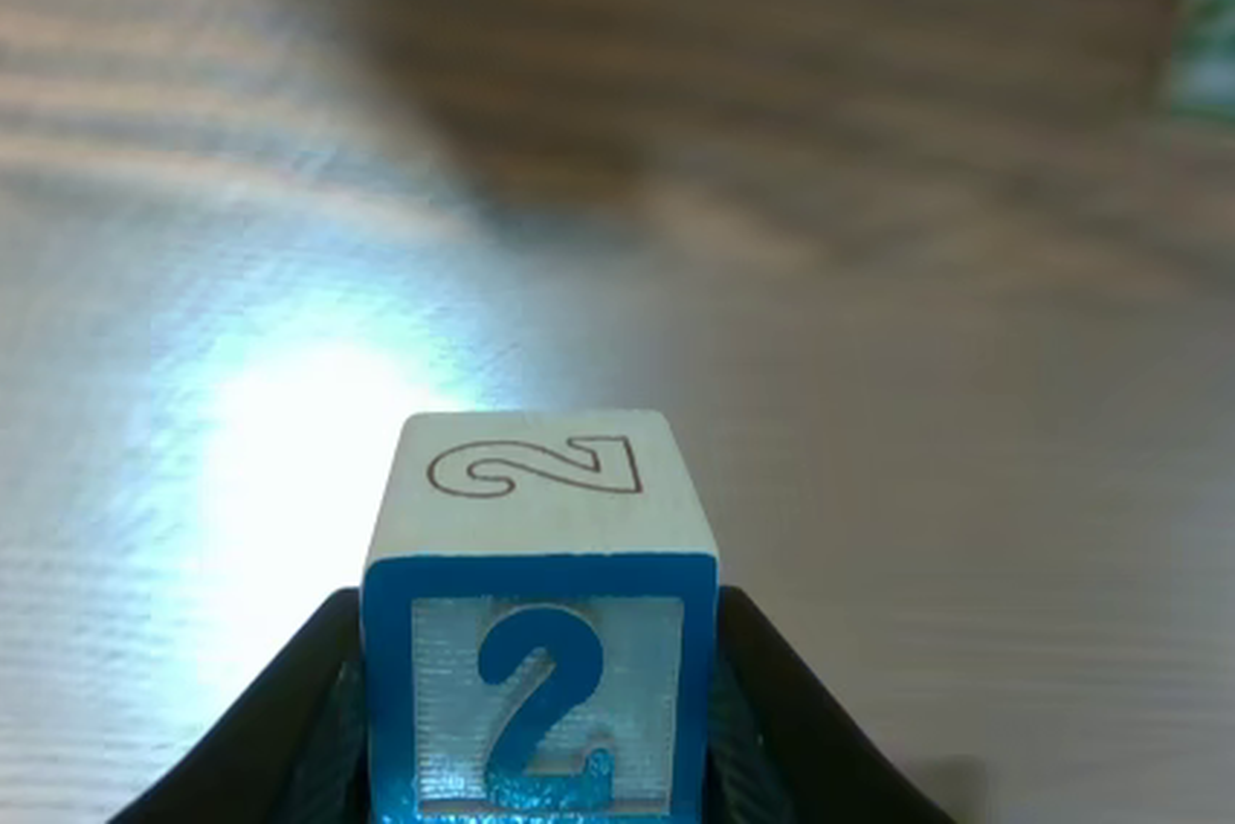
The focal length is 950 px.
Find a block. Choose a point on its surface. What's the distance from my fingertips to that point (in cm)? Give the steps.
Where the fingertips would meet: pixel (519, 636), depth ≈ 9.5 cm
Block: pixel (543, 578), depth ≈ 7.7 cm
Forward = object depth − fingertip depth = 7.7 − 9.5 = -1.8 cm
Right of the fingertips ≈ 0.2 cm
Down from the fingertips ≈ -1.1 cm
Total distance = √(forward² + right² + down²) = √((-1.8)² + 0.2² + (-1.1)²) = 2.1 cm
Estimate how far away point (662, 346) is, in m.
0.174
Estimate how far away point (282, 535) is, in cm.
18.0
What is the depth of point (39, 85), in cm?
15.4
